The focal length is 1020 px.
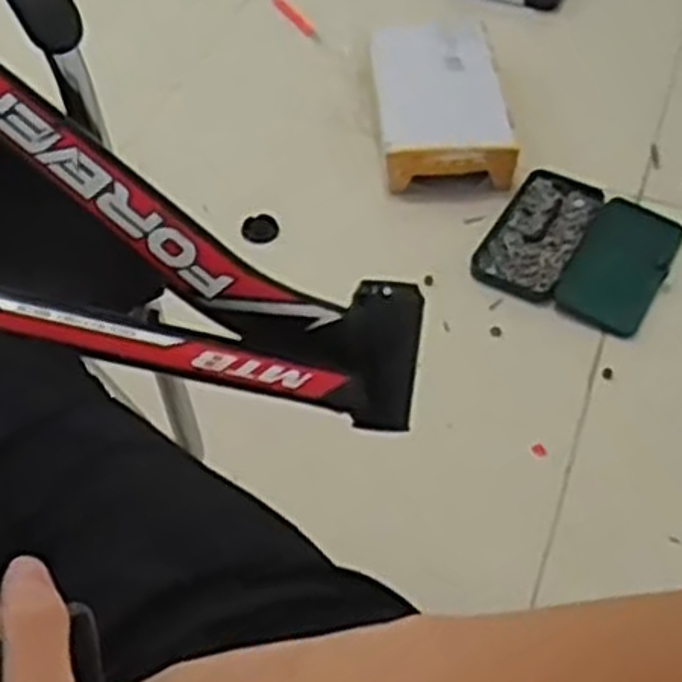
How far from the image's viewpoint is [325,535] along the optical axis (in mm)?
1192

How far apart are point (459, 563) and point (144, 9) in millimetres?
1327

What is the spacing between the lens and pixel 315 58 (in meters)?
1.757

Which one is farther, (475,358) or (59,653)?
(475,358)

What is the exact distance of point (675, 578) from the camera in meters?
1.188

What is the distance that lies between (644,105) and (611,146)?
0.095 m

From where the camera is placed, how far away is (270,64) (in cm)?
179.2

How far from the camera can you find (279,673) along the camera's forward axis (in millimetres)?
331

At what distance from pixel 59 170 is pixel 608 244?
0.910 meters

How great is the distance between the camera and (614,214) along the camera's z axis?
4.919ft

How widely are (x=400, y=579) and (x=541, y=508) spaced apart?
19.3 centimetres

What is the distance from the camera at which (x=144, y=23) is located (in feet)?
6.456

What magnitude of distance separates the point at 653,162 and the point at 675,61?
24.0cm

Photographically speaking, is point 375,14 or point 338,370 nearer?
point 338,370

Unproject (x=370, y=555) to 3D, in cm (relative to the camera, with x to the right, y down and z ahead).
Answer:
(3.3, 24.5, 118.7)

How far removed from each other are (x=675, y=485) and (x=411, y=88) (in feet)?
2.327

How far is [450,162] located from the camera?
1.503 m

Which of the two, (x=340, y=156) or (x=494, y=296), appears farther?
(x=340, y=156)

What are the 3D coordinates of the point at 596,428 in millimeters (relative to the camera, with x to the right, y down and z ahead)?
(316, 107, 1285)

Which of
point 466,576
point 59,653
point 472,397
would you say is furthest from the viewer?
point 472,397

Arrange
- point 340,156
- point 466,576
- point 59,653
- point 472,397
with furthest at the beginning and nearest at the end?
point 340,156, point 472,397, point 466,576, point 59,653

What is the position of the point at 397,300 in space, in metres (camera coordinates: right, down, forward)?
(0.046, -0.032, 0.822)

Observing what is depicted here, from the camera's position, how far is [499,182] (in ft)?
5.013
